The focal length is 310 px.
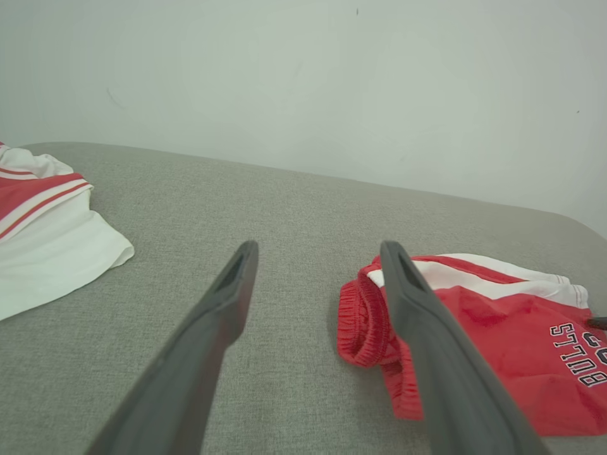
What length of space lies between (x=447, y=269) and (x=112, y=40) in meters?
0.589

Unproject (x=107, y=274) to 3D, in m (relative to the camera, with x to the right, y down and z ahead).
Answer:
(-0.150, 0.036, 0.240)

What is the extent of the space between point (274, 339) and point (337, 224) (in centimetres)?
16.7

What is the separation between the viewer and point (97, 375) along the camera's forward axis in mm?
187

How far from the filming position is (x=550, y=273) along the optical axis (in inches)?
15.04

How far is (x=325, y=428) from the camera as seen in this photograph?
194mm

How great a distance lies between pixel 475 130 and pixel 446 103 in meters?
0.103

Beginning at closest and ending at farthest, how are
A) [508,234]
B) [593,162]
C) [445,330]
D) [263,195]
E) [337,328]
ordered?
1. [445,330]
2. [337,328]
3. [263,195]
4. [508,234]
5. [593,162]

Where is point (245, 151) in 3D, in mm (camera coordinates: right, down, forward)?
(-116, -151, 615)

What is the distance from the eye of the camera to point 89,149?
0.416m

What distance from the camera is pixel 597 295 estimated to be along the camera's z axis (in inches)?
14.51

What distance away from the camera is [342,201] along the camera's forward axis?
407mm

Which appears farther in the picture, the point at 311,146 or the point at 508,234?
the point at 311,146

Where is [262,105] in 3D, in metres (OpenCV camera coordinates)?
(-0.077, -0.226, 0.569)

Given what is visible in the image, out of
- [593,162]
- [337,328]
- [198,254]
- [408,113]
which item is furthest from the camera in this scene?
[593,162]

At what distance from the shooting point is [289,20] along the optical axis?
495 millimetres

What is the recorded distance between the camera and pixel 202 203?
0.338m

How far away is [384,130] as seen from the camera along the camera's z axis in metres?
0.624

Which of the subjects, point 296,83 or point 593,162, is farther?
point 593,162

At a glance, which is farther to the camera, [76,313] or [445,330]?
[76,313]

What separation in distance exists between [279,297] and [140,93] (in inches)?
19.00

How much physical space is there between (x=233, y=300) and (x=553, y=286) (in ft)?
1.193

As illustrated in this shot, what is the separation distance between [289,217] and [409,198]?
0.225 m
